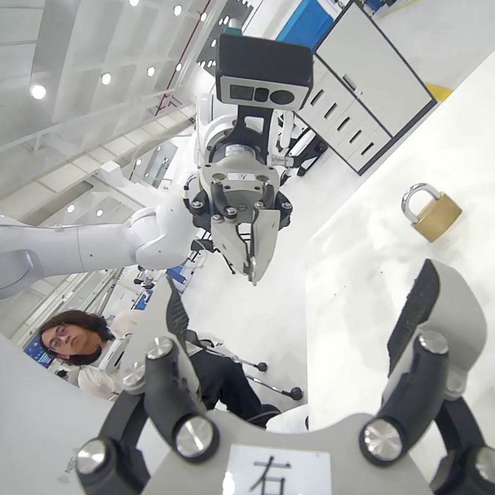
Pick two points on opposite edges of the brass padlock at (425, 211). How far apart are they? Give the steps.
Real size ≈ 4.3 cm
Endpoints: (412, 226), (443, 192)
Size in the image = √((443 − 412)² + (226 − 192)²) = 46 px
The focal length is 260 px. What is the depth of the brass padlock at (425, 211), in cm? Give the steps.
Depth = focal length × real size ÷ size in the image = 260 × 4.3 ÷ 46 = 24.3 cm
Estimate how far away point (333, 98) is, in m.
1.857
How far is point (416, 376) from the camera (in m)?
0.066
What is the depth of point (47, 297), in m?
4.488
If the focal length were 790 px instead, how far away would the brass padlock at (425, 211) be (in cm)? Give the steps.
Depth = focal length × real size ÷ size in the image = 790 × 4.3 ÷ 46 = 73.8 cm
